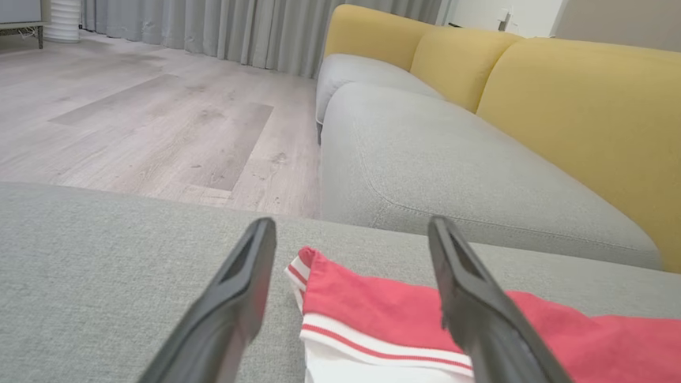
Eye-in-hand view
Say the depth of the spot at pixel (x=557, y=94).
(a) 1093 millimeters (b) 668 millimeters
a

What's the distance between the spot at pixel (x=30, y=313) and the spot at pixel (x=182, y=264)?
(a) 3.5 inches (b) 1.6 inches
a

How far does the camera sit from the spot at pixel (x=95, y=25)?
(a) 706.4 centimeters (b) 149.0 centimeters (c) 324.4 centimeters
c

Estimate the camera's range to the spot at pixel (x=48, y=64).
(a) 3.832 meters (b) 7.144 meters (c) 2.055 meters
c

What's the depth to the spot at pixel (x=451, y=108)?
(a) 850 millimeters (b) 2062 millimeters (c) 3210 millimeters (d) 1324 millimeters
d

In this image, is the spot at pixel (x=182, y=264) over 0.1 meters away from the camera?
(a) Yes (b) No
a

